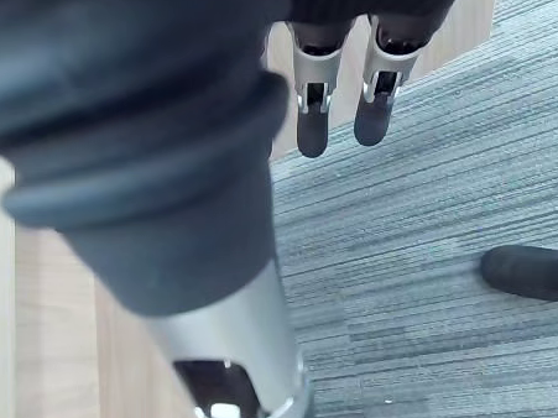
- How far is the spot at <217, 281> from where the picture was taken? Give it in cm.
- 6.8 centimeters
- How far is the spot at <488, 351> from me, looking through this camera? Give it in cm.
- 52.0 centimeters
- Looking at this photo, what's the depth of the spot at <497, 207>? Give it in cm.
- 56.1 centimeters
